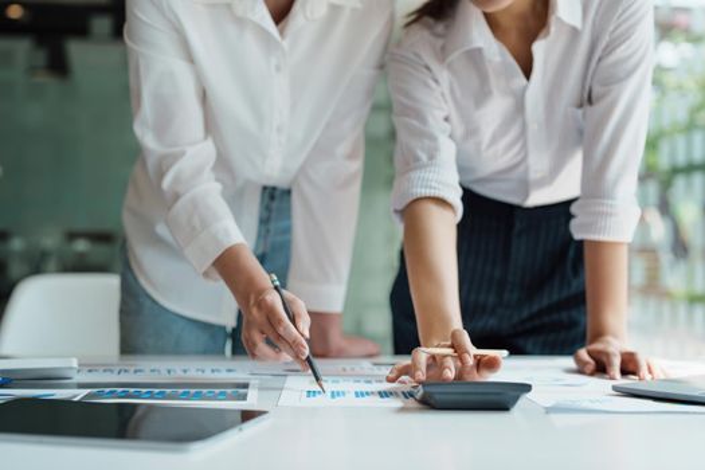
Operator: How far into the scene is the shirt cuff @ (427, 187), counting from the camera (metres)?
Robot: 2.08
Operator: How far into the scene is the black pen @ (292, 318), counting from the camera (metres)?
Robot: 1.81
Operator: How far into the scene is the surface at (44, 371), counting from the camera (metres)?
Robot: 1.81
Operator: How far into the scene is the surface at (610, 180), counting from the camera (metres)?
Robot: 2.10
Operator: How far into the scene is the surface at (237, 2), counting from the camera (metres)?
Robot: 2.10
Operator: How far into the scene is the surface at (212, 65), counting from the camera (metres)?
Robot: 2.14
